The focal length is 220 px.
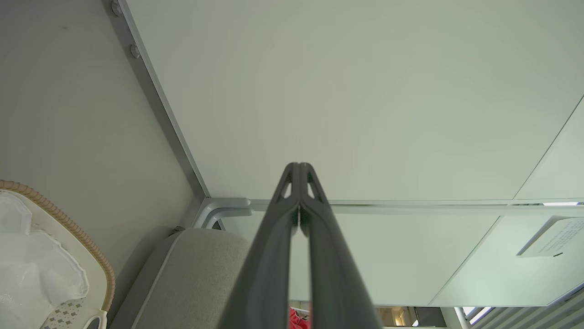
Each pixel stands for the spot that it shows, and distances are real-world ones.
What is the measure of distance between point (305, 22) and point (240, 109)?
0.28 m

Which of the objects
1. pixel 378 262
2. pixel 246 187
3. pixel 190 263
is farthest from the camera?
pixel 378 262

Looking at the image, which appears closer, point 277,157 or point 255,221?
point 277,157

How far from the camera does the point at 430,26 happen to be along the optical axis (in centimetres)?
45.9

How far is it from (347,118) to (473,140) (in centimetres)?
36.1

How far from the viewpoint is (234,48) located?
52.6 cm

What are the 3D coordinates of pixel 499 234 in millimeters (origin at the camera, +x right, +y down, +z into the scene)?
(819, 304, 838)

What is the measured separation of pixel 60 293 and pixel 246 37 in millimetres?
602

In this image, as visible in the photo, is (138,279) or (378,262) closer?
(138,279)

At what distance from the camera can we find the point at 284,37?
0.51 metres

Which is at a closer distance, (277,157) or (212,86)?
(212,86)

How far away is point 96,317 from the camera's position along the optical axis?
0.35 meters

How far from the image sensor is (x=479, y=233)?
2.765 ft

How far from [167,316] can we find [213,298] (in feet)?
0.34

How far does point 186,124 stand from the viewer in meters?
0.67

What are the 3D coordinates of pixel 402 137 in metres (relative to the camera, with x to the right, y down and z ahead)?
(0.315, -0.056, 0.630)

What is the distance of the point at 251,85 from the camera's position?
0.58 meters

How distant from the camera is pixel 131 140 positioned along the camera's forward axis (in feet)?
1.92

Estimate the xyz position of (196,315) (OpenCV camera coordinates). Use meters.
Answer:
(-0.210, 0.351, 0.478)

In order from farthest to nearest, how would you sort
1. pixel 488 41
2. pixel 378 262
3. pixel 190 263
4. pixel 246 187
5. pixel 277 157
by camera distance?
1. pixel 378 262
2. pixel 246 187
3. pixel 277 157
4. pixel 190 263
5. pixel 488 41

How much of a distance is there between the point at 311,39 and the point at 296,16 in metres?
0.06

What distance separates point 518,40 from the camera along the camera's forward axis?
452 mm

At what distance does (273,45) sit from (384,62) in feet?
0.86
